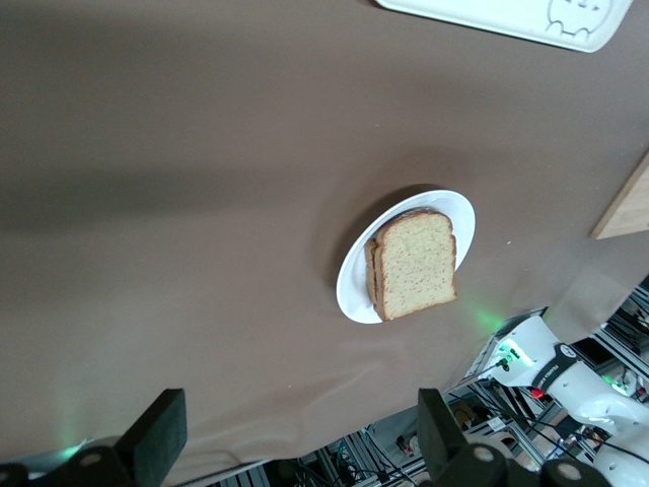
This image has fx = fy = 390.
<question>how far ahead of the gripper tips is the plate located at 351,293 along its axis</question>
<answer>0.371 m</answer>
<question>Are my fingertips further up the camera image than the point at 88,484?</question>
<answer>yes</answer>
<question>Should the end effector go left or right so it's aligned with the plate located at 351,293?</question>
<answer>right</answer>
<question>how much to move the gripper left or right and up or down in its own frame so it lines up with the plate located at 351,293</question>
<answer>right: 0.042 m / down: 0.033 m</answer>
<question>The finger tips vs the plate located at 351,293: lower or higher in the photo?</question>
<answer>lower</answer>
